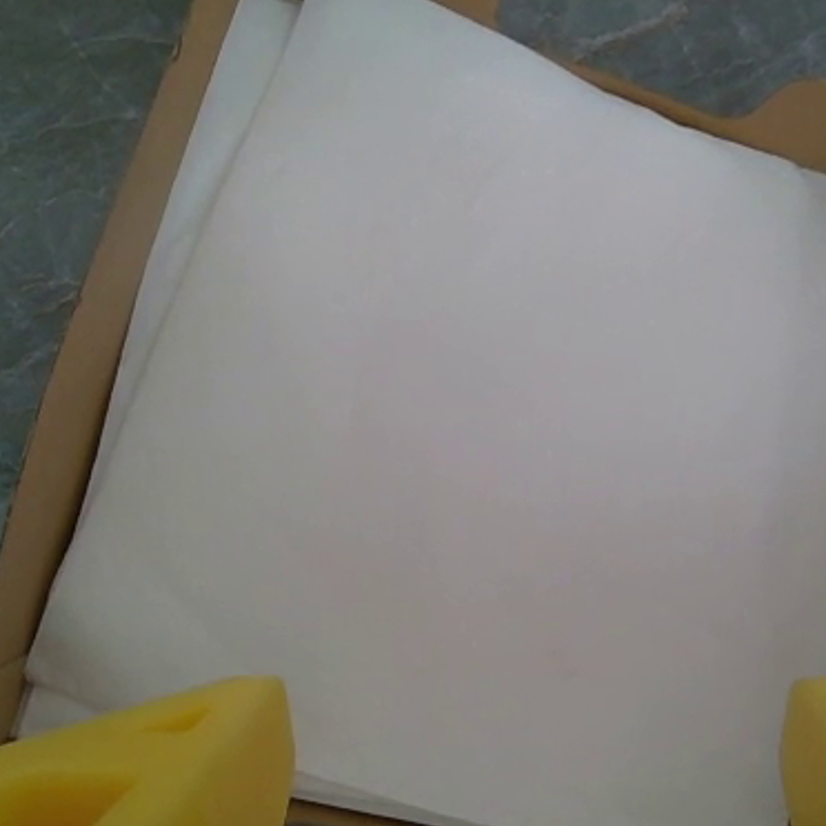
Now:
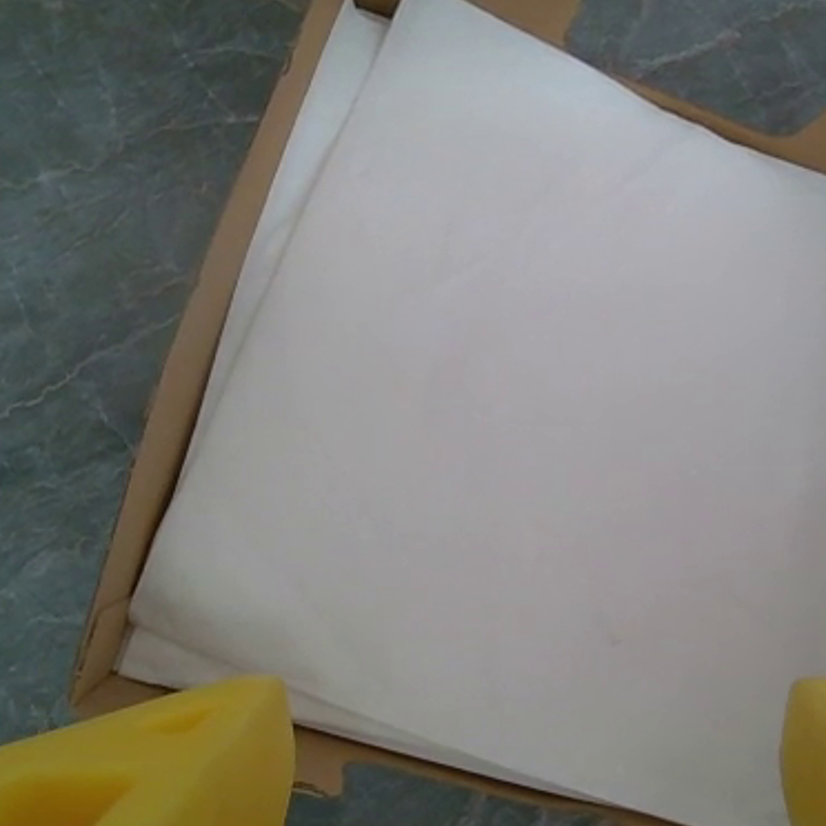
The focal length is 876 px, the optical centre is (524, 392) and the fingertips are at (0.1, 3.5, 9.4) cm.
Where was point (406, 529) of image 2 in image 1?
[337, 561]
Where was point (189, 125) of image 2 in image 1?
[83, 122]
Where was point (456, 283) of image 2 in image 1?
[385, 288]
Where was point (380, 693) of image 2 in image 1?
[316, 745]
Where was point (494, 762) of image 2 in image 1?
[443, 813]
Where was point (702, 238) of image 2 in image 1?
[653, 230]
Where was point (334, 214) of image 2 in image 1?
[244, 216]
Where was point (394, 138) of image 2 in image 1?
[309, 130]
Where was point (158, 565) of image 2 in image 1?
[58, 614]
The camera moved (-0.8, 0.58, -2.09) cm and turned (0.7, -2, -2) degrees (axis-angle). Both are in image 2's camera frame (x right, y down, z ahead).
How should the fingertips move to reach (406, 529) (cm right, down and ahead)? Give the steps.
In image 1: (337, 561)
Lens distortion: small
With the camera's turn undone = (337, 561) rotated by (-0.7, 2, 2) degrees = (362, 565)
Shift in x = 362 − 406 = -44 px
Pixels from centre = 362 − 524 = -162 px
Depth = (focal length × move right − pixels from centre × move ahead) ÷ shift = (876 × (-0.8) − (-162) × (-2.09)) ÷ (-44) = (-700.8 − 338.58) ÷ (-44) = -1039.38 ÷ (-44) = 23.6 cm
Right of the camera = (x − centre x) × depth ÷ focal length = (406 − 524) × 23.6 ÷ 876 = -3.2 cm
Down from the camera = (y − centre y) × depth ÷ focal length = (529 − 392) × 23.6 ÷ 876 = 3.7 cm
From the fingertips = (right, down, depth) − fingertips = (-3.2, 3.7, 23.6) − (0.1, 3.5, 9.4) = (-3.3, 0.2, 14.2) cm
Between the fingers? no
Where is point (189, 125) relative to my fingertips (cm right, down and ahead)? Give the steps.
In image 1: (83, 122)
Lens distortion: small
With the camera's turn undone = (83, 122) rotated by (-0.7, 2, 2) degrees = (131, 124)
Shift in x = 131 − 189 = -58 px
Pixels from centre = 131 − 524 = -393 px
Depth = (focal length × move right − pixels from centre × move ahead) ÷ shift = (876 × (-0.8) − (-393) × (-2.09)) ÷ (-58) = (-700.8 − 821.37) ÷ (-58) = -1522.17 ÷ (-58) = 26.2 cm
Right of the camera = (x − centre x) × depth ÷ focal length = (189 − 524) × 26.2 ÷ 876 = -10.0 cm
Down from the camera = (y − centre y) × depth ÷ focal length = (125 − 392) × 26.2 ÷ 876 = -8.0 cm
From the fingertips = (right, down, depth) − fingertips = (-10.0, -8.0, 26.2) − (0.1, 3.5, 9.4) = (-10.1, -11.5, 16.8) cm
Between the fingers? no
